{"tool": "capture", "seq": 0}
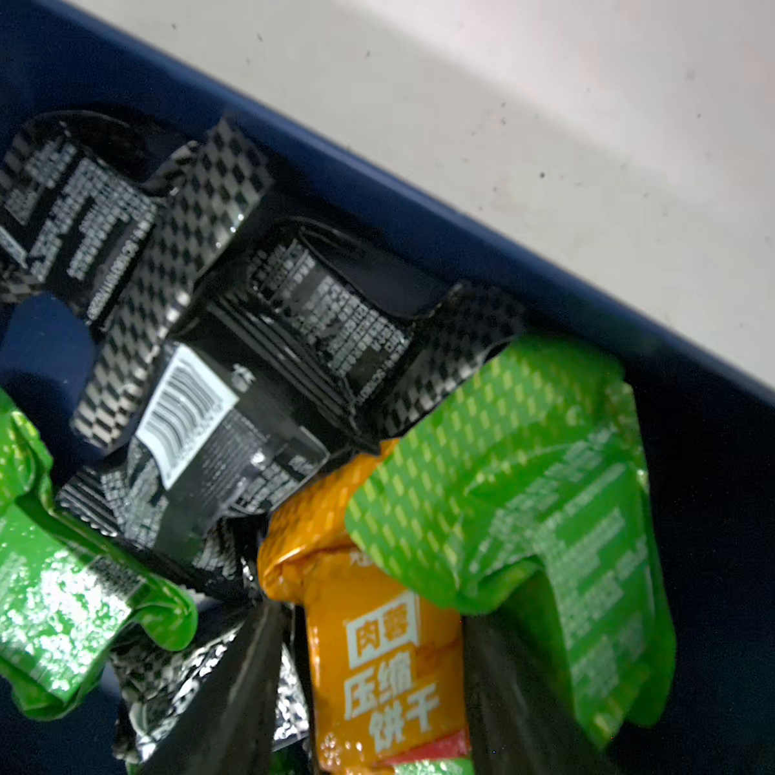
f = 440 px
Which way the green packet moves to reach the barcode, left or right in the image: right.
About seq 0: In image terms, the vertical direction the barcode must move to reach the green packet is down.
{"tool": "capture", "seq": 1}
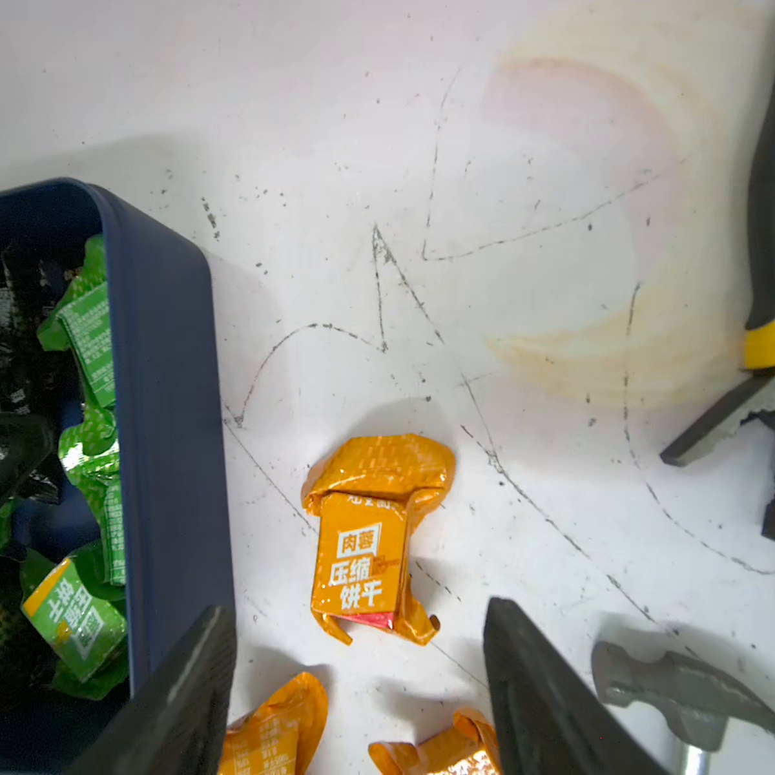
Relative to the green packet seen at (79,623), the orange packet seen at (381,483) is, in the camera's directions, 5.0 inches right, 2.3 inches up and 0.7 inches back.
